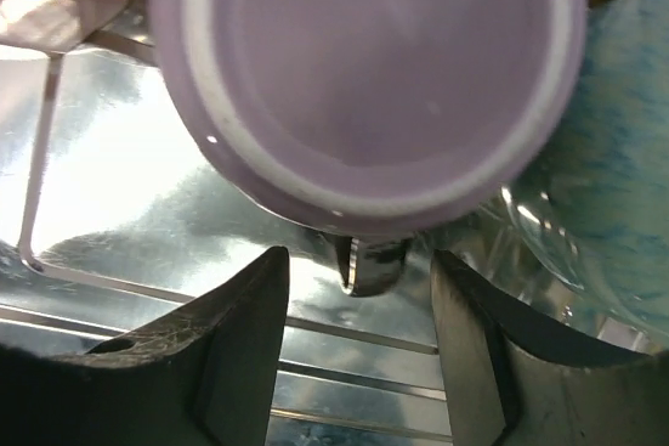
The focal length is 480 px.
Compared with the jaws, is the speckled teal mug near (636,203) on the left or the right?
Right
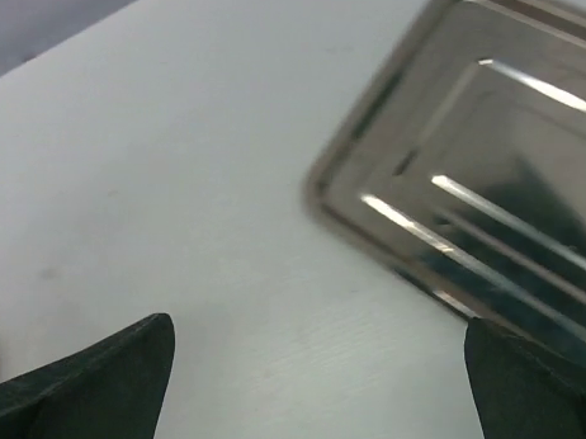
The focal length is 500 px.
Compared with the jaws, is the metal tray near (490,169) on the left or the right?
Right
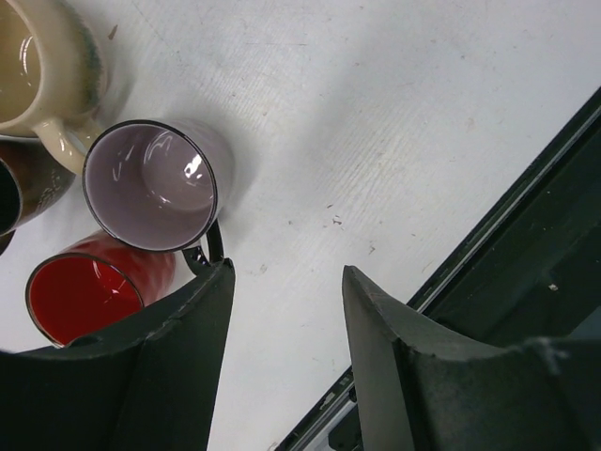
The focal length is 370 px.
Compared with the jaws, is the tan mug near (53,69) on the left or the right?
Left
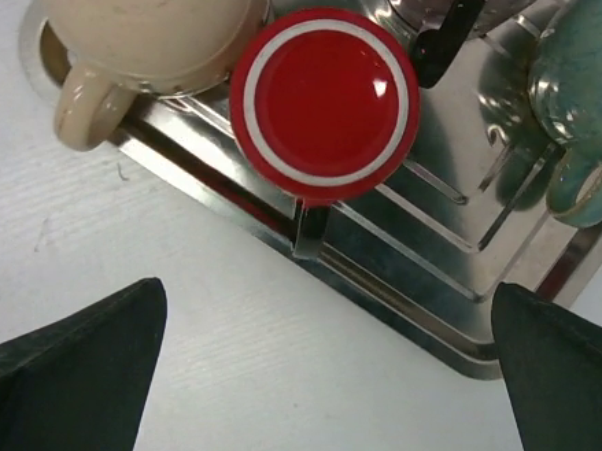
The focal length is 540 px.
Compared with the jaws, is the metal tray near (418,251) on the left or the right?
Right
